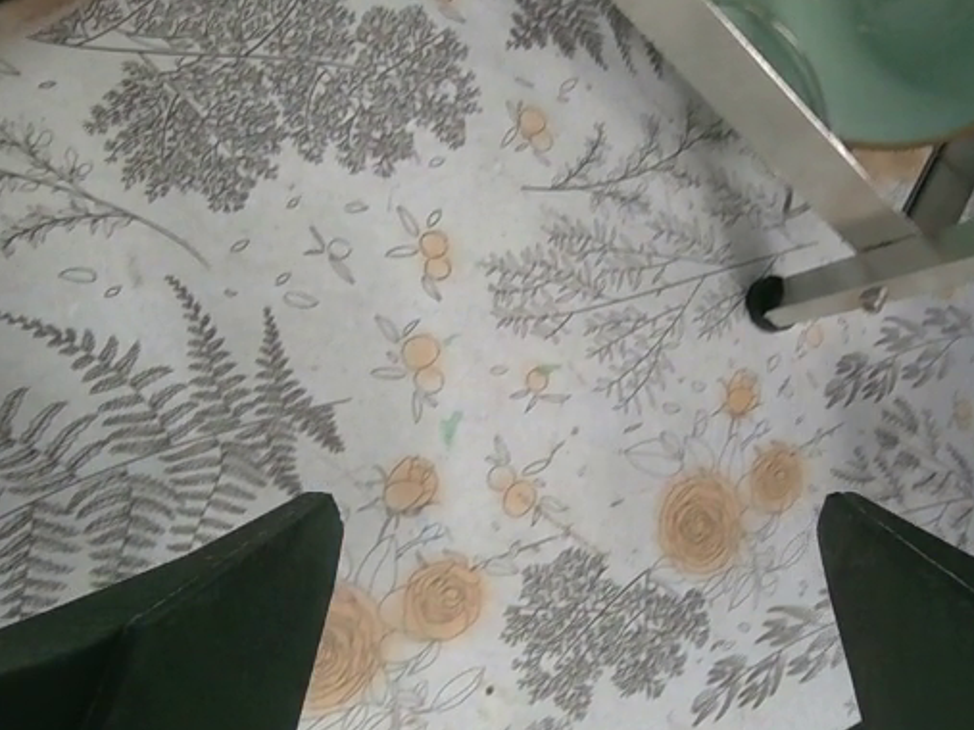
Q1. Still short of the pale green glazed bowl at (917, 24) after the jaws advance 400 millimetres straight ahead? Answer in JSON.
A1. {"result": false}

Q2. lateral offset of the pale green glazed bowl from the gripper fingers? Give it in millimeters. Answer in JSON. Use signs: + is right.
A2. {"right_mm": 113}

